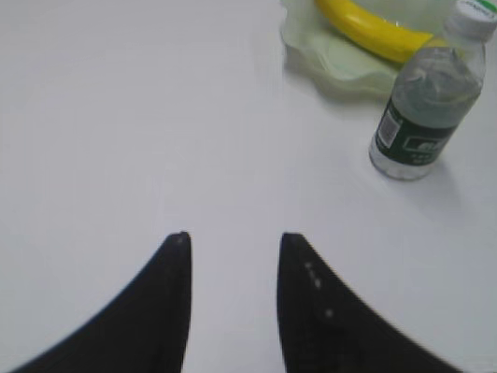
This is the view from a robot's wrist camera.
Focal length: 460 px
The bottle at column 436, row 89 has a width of 58 mm.
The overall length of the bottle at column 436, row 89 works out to 164 mm.
